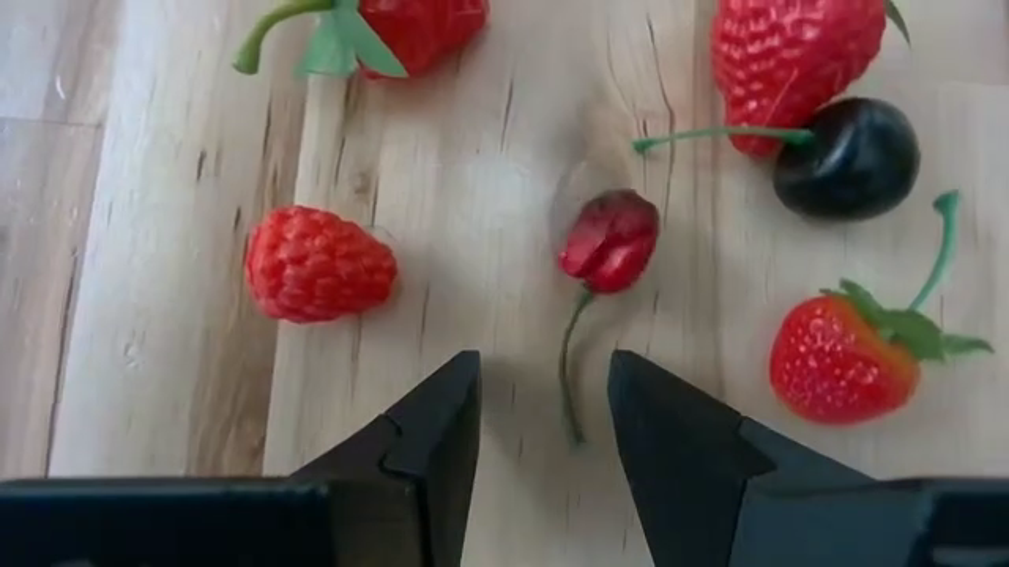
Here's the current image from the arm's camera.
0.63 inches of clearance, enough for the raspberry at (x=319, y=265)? Nope
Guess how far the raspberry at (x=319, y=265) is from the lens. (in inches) 3.7 inches
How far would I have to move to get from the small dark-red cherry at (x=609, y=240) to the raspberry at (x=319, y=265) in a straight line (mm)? 57 millimeters
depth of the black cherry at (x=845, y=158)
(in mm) 99 millimeters
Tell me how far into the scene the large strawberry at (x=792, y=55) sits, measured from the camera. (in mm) 96 millimeters
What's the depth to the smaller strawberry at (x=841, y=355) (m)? 0.099 meters
